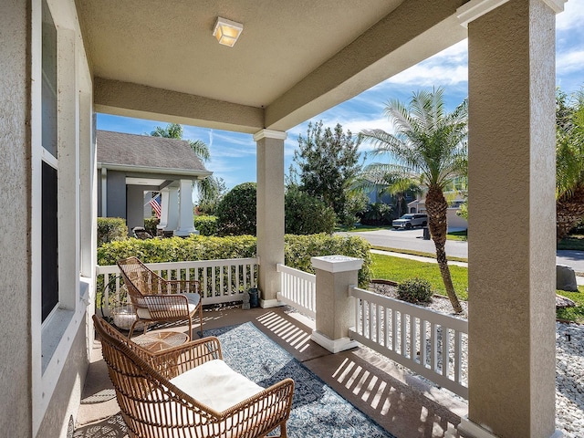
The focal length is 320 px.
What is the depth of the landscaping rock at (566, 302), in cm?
570.3
